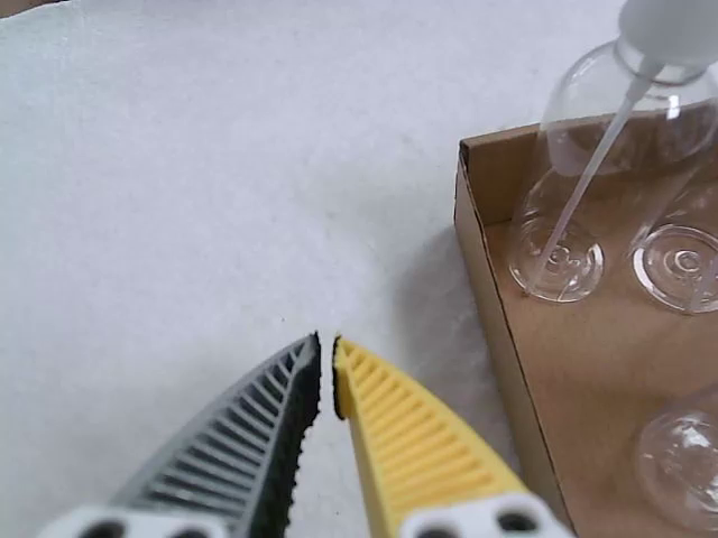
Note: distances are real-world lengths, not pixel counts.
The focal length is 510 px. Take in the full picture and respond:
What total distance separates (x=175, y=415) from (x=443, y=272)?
0.108 meters

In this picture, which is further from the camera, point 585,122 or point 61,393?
point 61,393

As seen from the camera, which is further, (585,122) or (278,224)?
(278,224)

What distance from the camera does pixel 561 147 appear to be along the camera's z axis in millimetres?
140

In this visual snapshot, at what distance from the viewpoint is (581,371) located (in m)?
0.174

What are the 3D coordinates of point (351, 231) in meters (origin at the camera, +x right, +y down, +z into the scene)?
(0.002, -0.013, 0.201)

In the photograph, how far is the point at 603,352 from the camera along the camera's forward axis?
0.177 metres

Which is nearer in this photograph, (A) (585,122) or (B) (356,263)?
(A) (585,122)

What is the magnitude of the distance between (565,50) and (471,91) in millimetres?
48

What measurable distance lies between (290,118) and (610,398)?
6.56 inches

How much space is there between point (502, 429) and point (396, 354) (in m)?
0.042

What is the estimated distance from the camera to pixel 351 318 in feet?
0.612

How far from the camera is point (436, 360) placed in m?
0.178

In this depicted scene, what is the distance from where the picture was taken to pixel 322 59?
0.238 meters

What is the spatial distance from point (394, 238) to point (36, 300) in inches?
5.55

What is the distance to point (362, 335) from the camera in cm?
18.4

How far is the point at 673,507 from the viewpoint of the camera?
6.14 inches

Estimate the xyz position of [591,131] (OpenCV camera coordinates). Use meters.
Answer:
(0.062, -0.034, 0.130)

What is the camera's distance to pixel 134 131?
229mm

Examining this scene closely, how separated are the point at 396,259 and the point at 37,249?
14.5cm

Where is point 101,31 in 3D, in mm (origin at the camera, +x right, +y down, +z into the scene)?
(-123, -116, 256)
